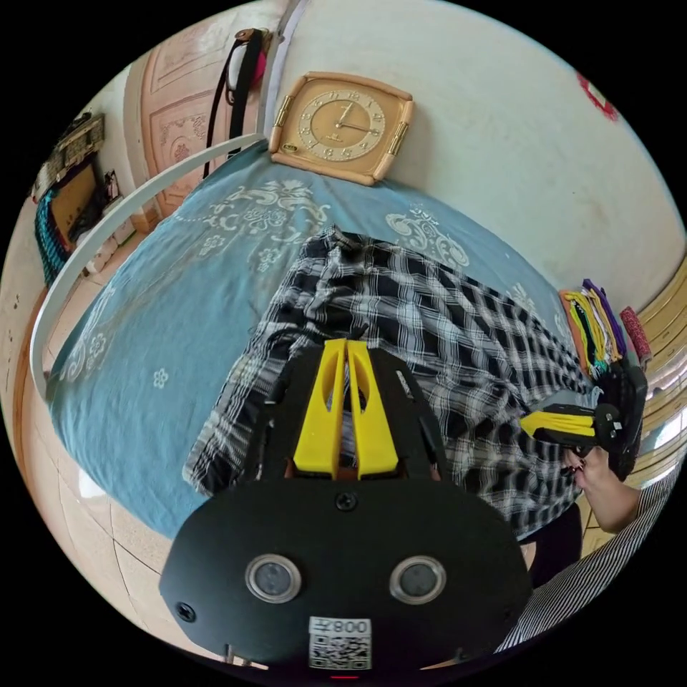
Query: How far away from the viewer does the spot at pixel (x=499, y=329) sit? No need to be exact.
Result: 41 cm or so.
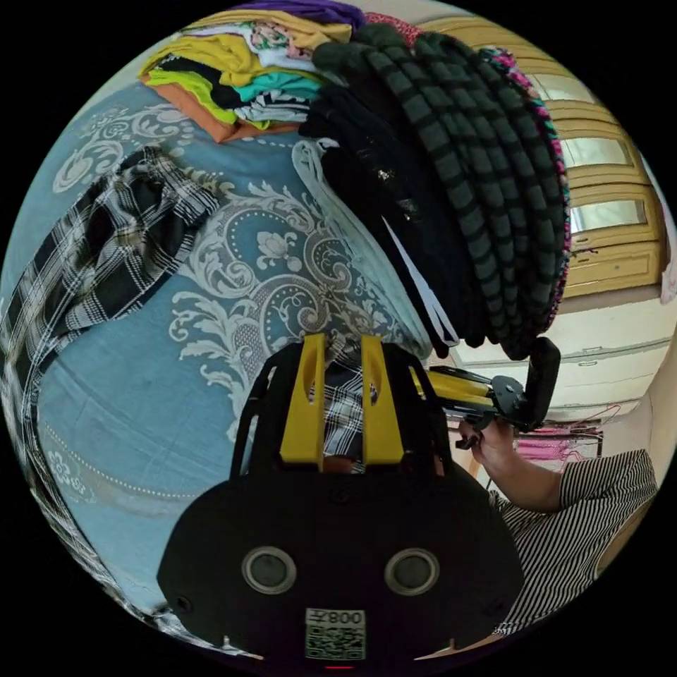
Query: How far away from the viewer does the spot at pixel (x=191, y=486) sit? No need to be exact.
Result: 16 cm or so.
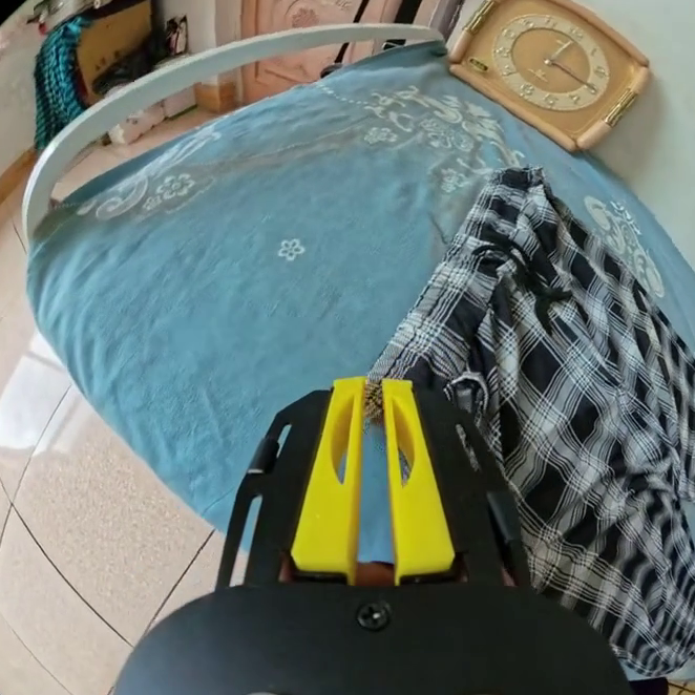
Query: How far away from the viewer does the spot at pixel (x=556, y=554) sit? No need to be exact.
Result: 20 cm or so.
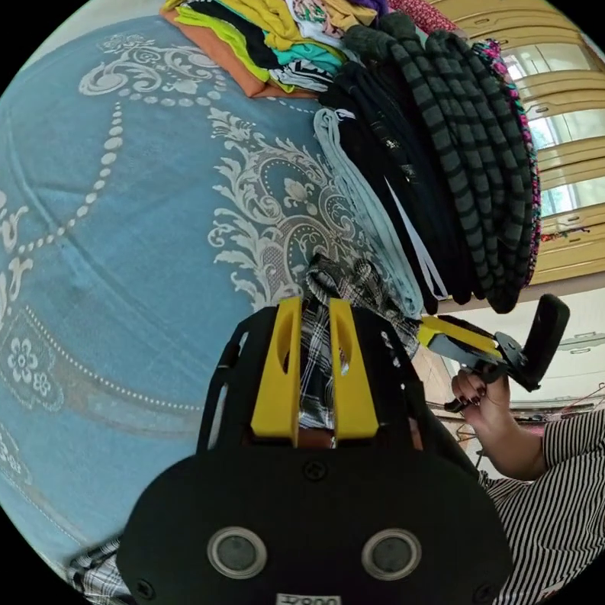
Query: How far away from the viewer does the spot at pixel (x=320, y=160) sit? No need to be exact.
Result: 32 cm or so.
